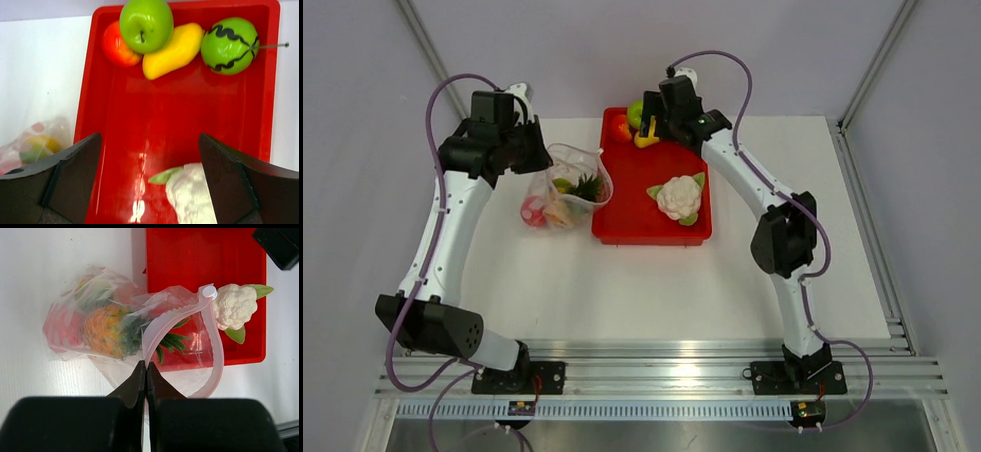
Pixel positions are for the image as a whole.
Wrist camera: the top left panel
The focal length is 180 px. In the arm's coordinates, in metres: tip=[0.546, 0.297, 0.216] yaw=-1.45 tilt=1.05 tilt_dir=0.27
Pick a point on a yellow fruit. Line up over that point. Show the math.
Yellow fruit: at (173, 50)
Where the gripper would land: (178, 140)
Gap right in the picture ≈ 0.005 m, ignoring height (the point only appears left of the landing spot because of the viewpoint)
Gap up in the picture ≈ 0.140 m
Picture right, in the arm's axes = (cos(yaw), sin(yaw)) = (cos(-1.45), sin(-1.45)) = (0.121, -0.993)
Picture up, in the arm's axes = (-sin(yaw), cos(yaw)) = (0.993, 0.121)
Move = gap right · picture right + gap up · picture up = 0.005 · (0.121, -0.993) + 0.140 · (0.993, 0.121) = (0.140, 0.012) m
Goal = tip + move = (0.546, 0.297) + (0.140, 0.012) = (0.686, 0.309) m
Distance to move = √(0.140² + 0.012²) = 0.141 m
Lined up before the move (within 0.02 m)? 0.141 ≥ 0.02, so no
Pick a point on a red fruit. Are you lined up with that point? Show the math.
Red fruit: at (116, 44)
Where the gripper would land: (178, 140)
Gap right in the picture ≈ -0.087 m
Gap up in the picture ≈ 0.159 m
Picture right, in the arm's axes = (cos(yaw), sin(yaw)) = (cos(-1.45), sin(-1.45)) = (0.121, -0.993)
Picture up, in the arm's axes = (-sin(yaw), cos(yaw)) = (0.993, 0.121)
Move = gap right · picture right + gap up · picture up = -0.087 · (0.121, -0.993) + 0.159 · (0.993, 0.121) = (0.147, 0.106) m
Goal = tip + move = (0.546, 0.297) + (0.147, 0.106) = (0.693, 0.403) m
Distance to move = √(0.147² + 0.106²) = 0.181 m
Lined up (within 0.02 m)? 0.181 ≥ 0.02, so no
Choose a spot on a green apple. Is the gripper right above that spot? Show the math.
Green apple: at (145, 23)
Where the gripper would land: (178, 140)
Gap right in the picture ≈ -0.021 m
Gap up in the picture ≈ 0.150 m
Picture right, in the arm's axes = (cos(yaw), sin(yaw)) = (cos(-1.45), sin(-1.45)) = (0.121, -0.993)
Picture up, in the arm's axes = (-sin(yaw), cos(yaw)) = (0.993, 0.121)
Move = gap right · picture right + gap up · picture up = -0.021 · (0.121, -0.993) + 0.150 · (0.993, 0.121) = (0.146, 0.039) m
Goal = tip + move = (0.546, 0.297) + (0.146, 0.039) = (0.692, 0.336) m
Distance to move = √(0.146² + 0.039²) = 0.151 m
Lined up (within 0.02 m)? 0.151 ≥ 0.02, so no
